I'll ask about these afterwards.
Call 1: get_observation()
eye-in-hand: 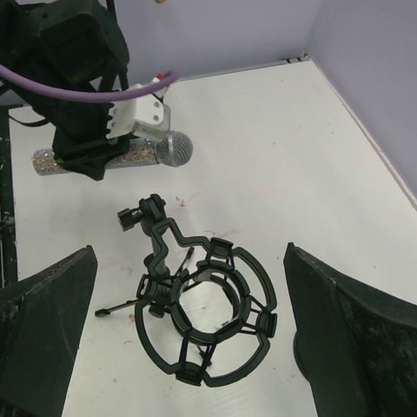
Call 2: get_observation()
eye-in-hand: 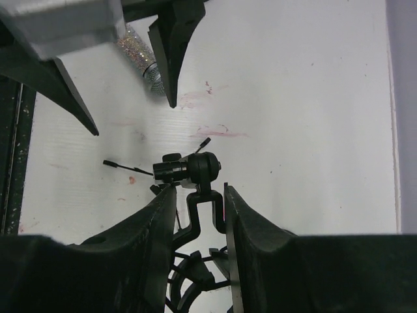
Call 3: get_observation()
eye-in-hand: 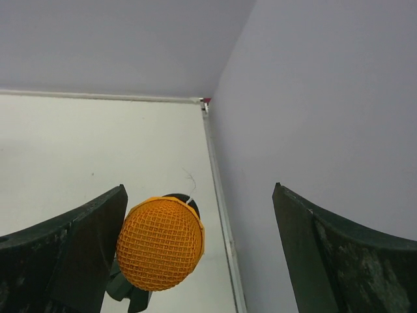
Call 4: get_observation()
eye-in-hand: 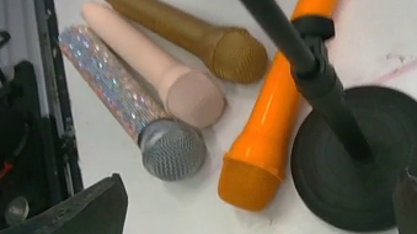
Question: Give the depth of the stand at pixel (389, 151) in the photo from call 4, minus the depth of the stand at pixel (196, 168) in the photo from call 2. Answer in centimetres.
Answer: 21.6 cm.

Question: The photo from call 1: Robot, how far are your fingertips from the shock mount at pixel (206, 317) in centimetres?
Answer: About 39.6 cm.

